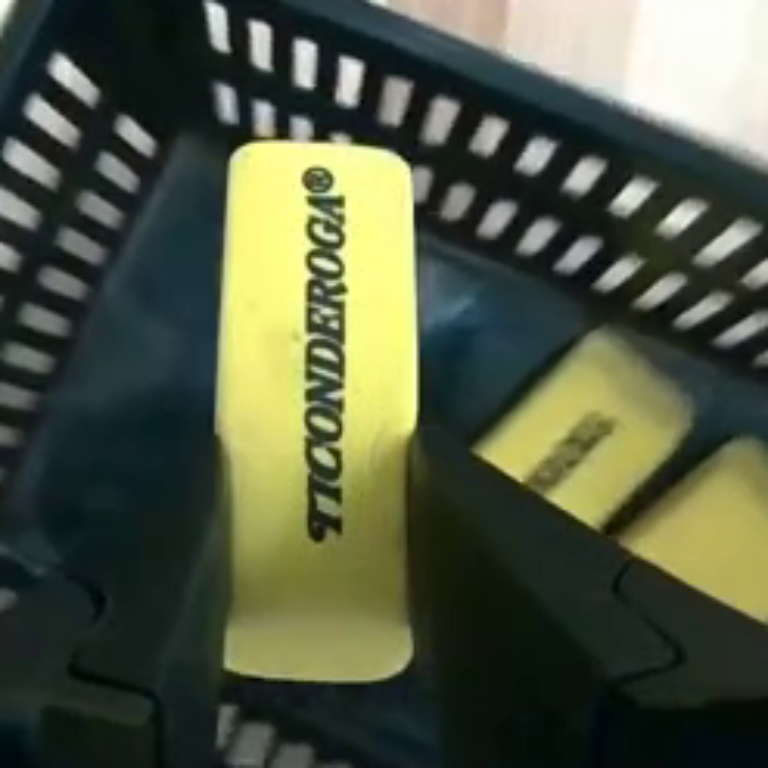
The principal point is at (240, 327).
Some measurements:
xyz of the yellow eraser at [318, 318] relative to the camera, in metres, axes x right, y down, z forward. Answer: (0.009, 0.001, 0.107)
